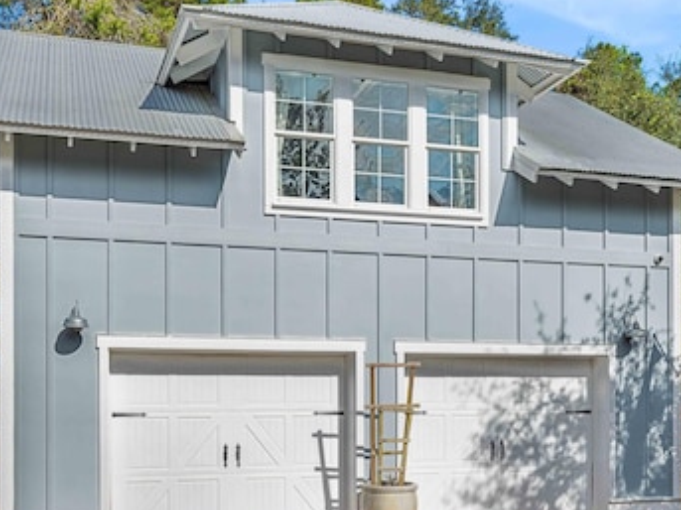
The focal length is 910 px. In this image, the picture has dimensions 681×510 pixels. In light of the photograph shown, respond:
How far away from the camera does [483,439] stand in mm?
11147

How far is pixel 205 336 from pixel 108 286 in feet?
3.83

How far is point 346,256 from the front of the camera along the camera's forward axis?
1045cm

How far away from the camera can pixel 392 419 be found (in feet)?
34.4

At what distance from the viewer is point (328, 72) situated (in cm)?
1056

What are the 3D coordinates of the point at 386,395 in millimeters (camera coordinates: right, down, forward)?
(526, 1625, 10469)

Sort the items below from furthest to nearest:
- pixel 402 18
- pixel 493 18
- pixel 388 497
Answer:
1. pixel 493 18
2. pixel 402 18
3. pixel 388 497

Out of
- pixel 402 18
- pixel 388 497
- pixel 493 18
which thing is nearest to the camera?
pixel 388 497

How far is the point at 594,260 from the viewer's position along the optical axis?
11372 mm

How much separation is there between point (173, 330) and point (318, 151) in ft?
8.69

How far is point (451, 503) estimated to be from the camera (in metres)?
10.9

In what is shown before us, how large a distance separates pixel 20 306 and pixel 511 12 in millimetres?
25919

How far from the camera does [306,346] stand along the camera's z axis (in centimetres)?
1027

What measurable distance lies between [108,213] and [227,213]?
1.28 meters

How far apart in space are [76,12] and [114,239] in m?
12.3

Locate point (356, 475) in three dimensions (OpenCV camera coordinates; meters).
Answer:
(0.18, 2.53, 10.42)

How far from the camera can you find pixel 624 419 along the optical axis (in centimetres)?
1134

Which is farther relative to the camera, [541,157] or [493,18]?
[493,18]

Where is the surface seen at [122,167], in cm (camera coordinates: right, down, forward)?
(-233, -93, 973)

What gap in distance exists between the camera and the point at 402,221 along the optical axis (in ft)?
35.0

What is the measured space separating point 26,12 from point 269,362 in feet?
48.8

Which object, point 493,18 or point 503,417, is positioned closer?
point 503,417

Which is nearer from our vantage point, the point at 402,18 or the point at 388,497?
the point at 388,497
